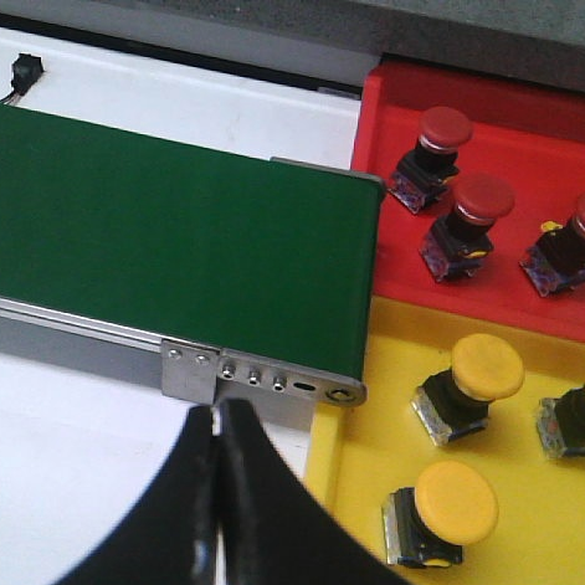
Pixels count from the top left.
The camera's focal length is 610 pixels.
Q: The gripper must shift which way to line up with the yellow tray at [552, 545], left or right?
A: Right
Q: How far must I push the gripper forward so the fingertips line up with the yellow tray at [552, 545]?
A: 17.5 cm
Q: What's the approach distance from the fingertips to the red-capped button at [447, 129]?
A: 34.0 cm
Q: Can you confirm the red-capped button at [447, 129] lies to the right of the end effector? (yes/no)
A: Yes
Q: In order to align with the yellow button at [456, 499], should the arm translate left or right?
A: Right
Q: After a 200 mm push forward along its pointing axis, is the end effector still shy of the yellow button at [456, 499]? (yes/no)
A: No
